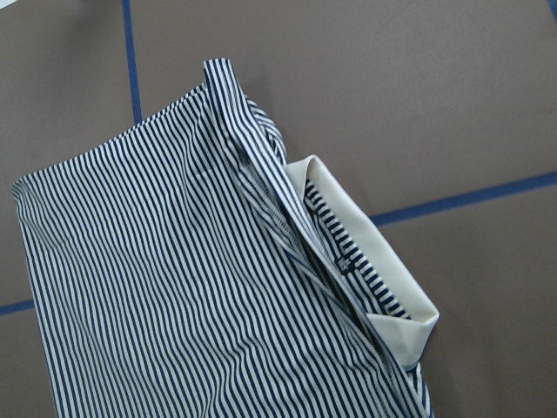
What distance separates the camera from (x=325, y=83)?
15.03 inches

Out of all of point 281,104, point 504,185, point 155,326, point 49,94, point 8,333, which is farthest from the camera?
point 49,94

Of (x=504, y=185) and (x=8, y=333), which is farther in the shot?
(x=8, y=333)

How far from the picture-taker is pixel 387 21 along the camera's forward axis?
1.232ft

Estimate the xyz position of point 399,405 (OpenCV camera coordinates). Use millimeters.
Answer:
(90, 149, 304)

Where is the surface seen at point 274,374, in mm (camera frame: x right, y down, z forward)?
(-4, 135, 326)

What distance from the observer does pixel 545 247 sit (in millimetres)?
302

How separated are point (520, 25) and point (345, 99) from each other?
15.7 centimetres

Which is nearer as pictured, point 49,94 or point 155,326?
point 155,326

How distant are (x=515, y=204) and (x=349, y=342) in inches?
6.66

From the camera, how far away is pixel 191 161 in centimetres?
37.9

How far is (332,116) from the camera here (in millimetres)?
373

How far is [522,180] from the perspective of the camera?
316 mm

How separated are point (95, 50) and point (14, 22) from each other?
0.503 ft

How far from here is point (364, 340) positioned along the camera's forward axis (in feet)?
1.027

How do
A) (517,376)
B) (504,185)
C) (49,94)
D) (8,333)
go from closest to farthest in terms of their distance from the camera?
(517,376), (504,185), (8,333), (49,94)

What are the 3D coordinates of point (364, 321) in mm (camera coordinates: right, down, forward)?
(66, 89, 313)

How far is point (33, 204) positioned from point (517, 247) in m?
0.459

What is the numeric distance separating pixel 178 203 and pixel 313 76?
177mm

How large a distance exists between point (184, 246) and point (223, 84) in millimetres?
153

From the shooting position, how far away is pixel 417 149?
0.345m

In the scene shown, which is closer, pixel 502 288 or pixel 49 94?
pixel 502 288

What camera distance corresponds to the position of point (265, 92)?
39.8 centimetres
